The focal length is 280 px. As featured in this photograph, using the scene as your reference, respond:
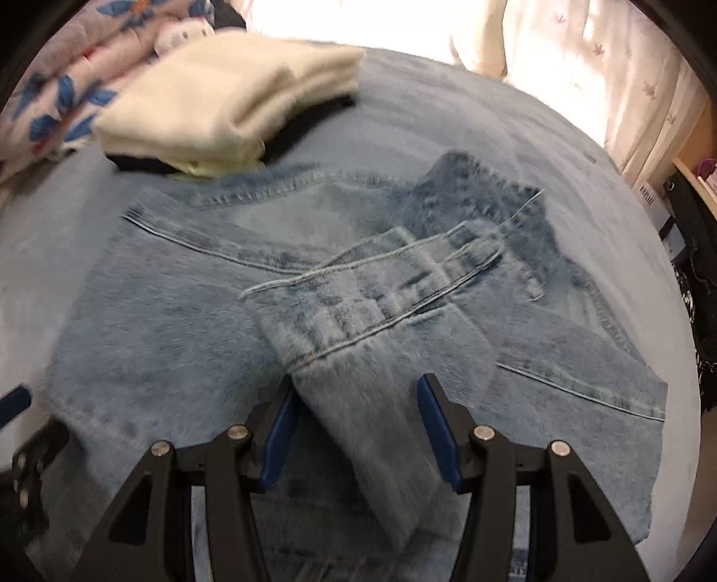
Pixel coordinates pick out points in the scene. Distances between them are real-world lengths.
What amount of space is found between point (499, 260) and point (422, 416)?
0.13m

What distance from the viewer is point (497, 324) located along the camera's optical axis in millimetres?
159

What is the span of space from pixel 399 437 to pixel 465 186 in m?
0.23

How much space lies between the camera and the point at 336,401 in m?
0.11

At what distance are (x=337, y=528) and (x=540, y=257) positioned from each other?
0.26m

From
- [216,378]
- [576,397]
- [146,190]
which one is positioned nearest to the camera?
[216,378]

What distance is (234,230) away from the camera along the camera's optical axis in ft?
0.61

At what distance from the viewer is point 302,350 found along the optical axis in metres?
0.11

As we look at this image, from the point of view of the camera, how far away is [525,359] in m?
0.17

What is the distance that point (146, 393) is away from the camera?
121 mm

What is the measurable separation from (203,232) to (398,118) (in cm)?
29.3

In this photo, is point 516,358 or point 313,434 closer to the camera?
point 313,434

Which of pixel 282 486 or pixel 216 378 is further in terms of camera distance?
pixel 216 378

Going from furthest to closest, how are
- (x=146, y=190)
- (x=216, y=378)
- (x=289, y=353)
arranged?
(x=146, y=190)
(x=216, y=378)
(x=289, y=353)

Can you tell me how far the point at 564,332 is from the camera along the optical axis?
0.18 metres

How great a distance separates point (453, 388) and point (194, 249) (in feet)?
0.65

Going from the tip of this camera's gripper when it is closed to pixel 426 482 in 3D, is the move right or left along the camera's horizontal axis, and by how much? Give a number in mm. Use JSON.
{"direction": "right", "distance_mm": 32}

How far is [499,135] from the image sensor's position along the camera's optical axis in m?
0.34

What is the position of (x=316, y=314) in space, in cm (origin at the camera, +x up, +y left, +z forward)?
(-0.3, 2.0, 12.4)

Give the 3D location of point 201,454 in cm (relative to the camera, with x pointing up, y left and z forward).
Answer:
(-4.7, 5.0, 6.7)

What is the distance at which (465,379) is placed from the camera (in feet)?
0.45

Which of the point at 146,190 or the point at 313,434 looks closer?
the point at 313,434

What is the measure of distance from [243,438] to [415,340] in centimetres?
9.5

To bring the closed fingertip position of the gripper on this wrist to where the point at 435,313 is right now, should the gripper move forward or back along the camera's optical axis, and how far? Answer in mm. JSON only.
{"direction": "forward", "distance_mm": 21}

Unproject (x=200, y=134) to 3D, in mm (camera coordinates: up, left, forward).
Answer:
(149, 137, 171)

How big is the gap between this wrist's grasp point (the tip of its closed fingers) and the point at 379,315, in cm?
3.4

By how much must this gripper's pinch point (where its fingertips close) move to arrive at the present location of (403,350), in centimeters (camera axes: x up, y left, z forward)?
(1.5, -2.1, 0.2)
